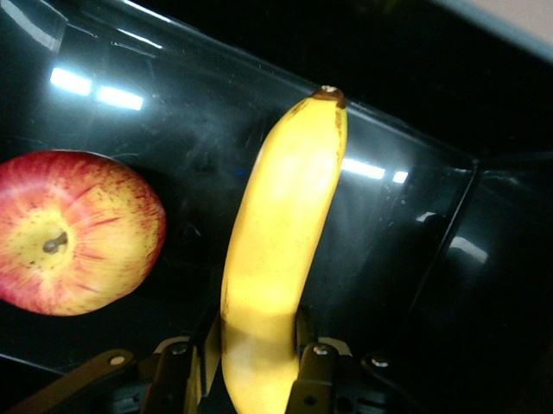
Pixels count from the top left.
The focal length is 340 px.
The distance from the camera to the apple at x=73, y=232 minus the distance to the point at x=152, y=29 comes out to -55 millimetres.
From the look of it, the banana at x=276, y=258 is 131 millimetres from the camera.
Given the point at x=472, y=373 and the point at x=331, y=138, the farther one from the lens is the point at x=472, y=373.
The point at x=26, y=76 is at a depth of 178 millimetres.
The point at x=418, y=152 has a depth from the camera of 201 millimetres.
